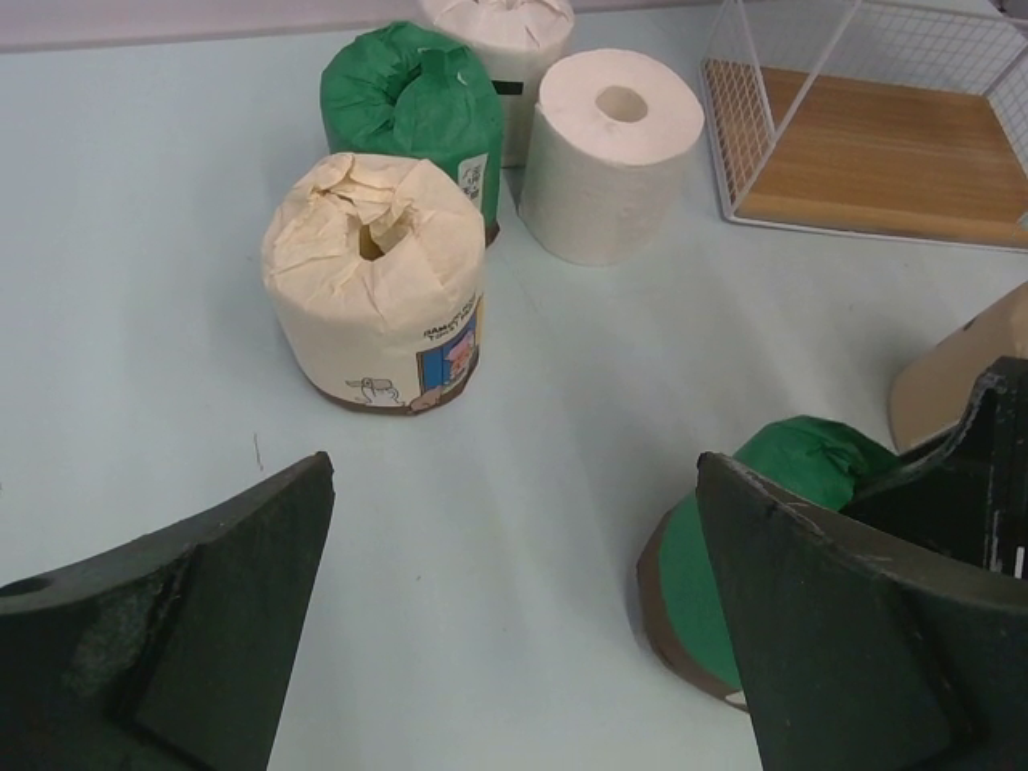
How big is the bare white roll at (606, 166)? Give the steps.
True size: about 14.7 cm
Edge pixels: (582, 263), (635, 51)
Size in pixels = sqrt((635 - 582)^2 + (263 - 51)^2) = 219 px
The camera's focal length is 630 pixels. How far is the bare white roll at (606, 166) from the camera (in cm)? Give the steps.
Distance = focal length * true size / size in pixels = 630 * 14.7 / 219 = 42.3 cm
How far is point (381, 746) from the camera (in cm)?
31.4
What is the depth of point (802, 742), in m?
0.095
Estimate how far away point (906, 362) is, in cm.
46.9
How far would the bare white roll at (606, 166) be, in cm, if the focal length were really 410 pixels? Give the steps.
Distance = focal length * true size / size in pixels = 410 * 14.7 / 219 = 27.5 cm
